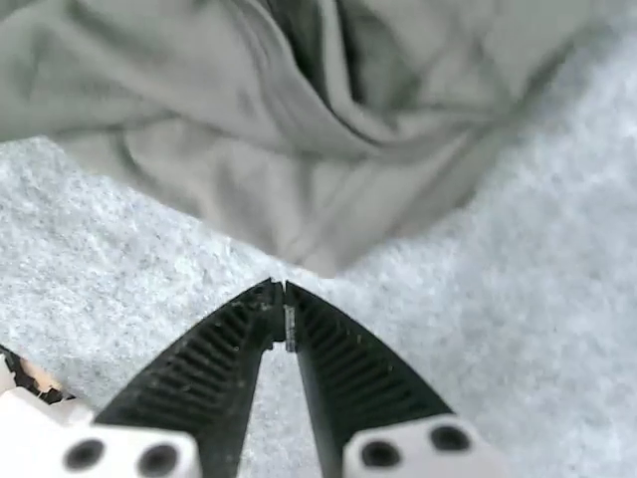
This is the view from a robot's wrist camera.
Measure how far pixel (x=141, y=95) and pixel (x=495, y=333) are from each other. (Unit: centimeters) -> It comes to 15.9 cm.
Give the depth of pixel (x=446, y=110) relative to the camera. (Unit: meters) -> About 0.137 m from the camera.
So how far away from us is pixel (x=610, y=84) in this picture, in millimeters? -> Estimated at 131 mm.
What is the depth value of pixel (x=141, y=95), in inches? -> The camera is 5.2 in from pixel (x=141, y=95).
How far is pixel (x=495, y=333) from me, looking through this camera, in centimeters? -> Roughly 18.8 cm.
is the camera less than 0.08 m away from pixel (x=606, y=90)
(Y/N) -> N
